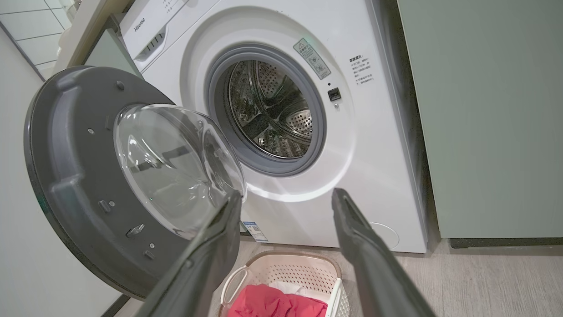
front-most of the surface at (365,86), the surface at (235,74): the surface at (365,86)
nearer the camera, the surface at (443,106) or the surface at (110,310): the surface at (443,106)
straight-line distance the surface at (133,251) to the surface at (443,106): 19.4 in
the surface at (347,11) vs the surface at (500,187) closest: the surface at (347,11)
